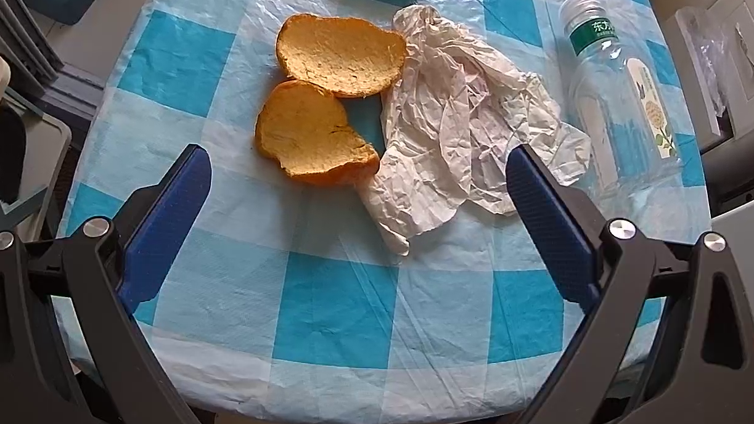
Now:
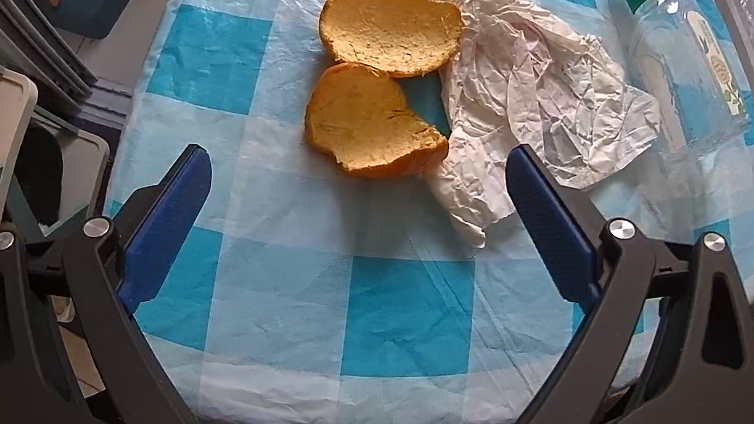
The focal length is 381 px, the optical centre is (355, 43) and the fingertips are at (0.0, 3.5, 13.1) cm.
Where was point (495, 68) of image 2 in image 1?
[433, 96]
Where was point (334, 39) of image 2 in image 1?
[289, 57]
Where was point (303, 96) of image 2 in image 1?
[256, 106]
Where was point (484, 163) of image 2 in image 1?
[413, 180]
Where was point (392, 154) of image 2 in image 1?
[330, 164]
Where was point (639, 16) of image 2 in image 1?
[582, 58]
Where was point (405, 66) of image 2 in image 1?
[349, 87]
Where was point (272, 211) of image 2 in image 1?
[223, 206]
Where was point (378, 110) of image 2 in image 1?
[322, 124]
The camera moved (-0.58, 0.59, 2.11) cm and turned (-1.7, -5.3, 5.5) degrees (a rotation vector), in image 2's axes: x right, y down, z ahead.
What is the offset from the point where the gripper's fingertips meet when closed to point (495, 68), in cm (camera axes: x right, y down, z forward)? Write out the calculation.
In image 1: (433, 96)
Lens distortion: too large to triangulate
Depth ≈ 18.8 cm
Right of the camera ≈ 7.2 cm
Down from the camera ≈ 1.3 cm
From the fingertips = (right, down, depth) − fingertips = (7.2, 1.3, 18.8) − (0.0, 3.5, 13.1) = (7.2, -2.2, 5.7) cm
Between the fingers? no
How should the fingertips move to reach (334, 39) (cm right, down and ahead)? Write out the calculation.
In image 1: (289, 57)
Lens distortion: small
Without the rotation = (289, 57) rotated by (1.7, 5.3, -5.5) degrees = (326, 50)
Disparity in y = 50 − 39 = 11 px
Pixels from centre = 50 − 43 = 7 px
Depth = (focal length × move down − pixels from centre × move ahead) / disparity = (381 × 0.59 − 7 × 2.11) / 11 = (224.79 − 14.77) / 11 = 210.02 / 11 = 19.1 cm
Right of the camera = (x − centre x) × depth / focal length = (334 − 355) × 19.1 / 381 = -1.1 cm
Down from the camera = (y − centre y) × depth / focal length = (39 − 43) × 19.1 / 381 = -0.2 cm
From the fingertips = (right, down, depth) − fingertips = (-1.1, -0.2, 19.1) − (0.0, 3.5, 13.1) = (-1.1, -3.7, 6.0) cm
Between the fingers? no
